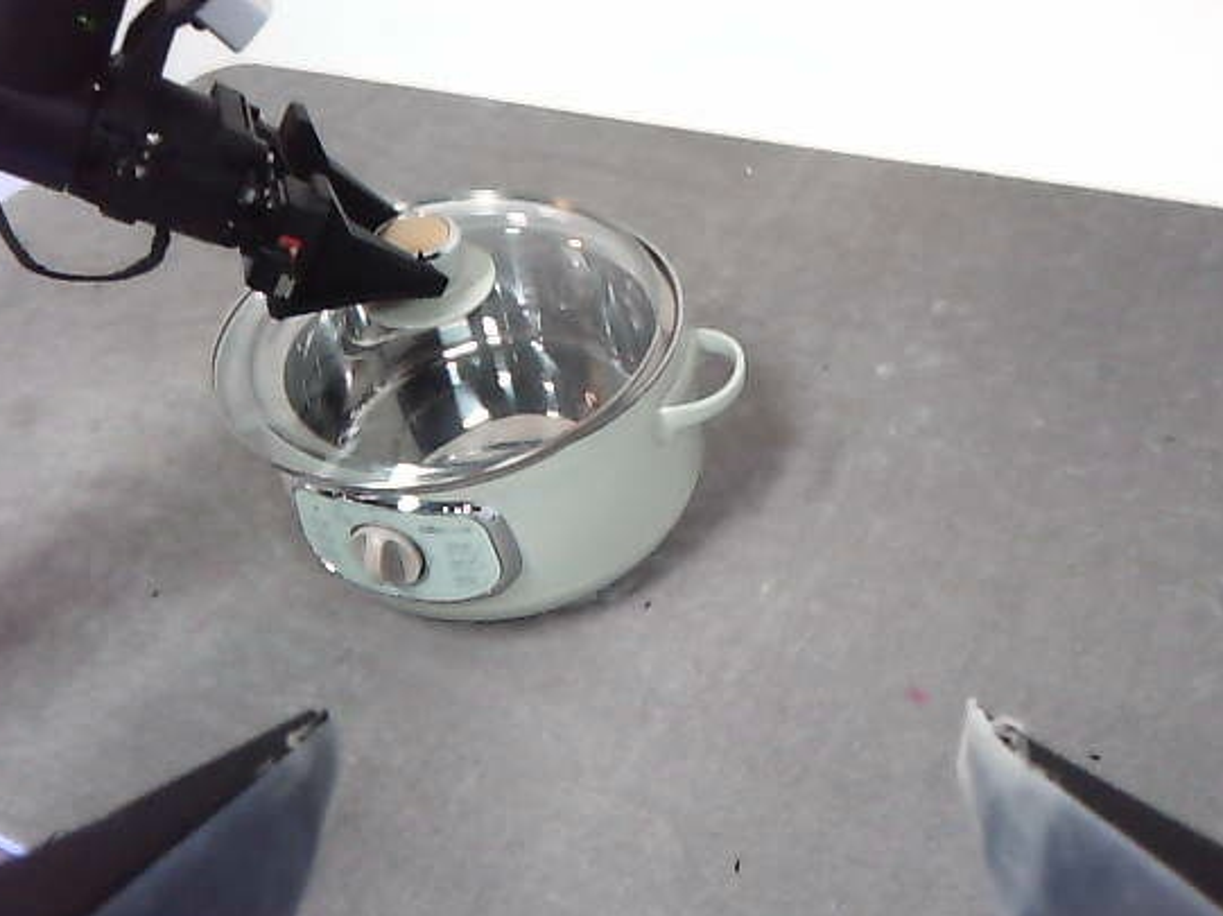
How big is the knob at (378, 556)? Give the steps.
Physical size ≈ 3.3 cm
Edge pixels: (356, 556), (421, 556)
Size in pixels = 421 - 356 = 65 px
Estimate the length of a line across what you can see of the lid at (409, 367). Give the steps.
Physical size ≈ 23.5 cm
Edge pixels: (254, 448), (648, 245)
Size in pixels = √((648 - 254)² + (448 - 245)²) = 443 px
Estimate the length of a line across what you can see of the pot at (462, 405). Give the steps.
Physical size ≈ 23.8 cm
Edge pixels: (301, 523), (675, 274)
Size in pixels = √((675 - 301)² + (523 - 274)²) = 449 px
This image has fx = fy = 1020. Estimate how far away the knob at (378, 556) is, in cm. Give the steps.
Depth = focal length × physical size / size in pixels = 1020 × 3.3 / 65 = 51.8 cm
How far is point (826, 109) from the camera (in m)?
0.876
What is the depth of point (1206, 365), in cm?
67.2
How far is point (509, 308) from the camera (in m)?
0.609
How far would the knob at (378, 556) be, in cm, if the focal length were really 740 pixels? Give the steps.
Depth = focal length × physical size / size in pixels = 740 × 3.3 / 65 = 37.6 cm
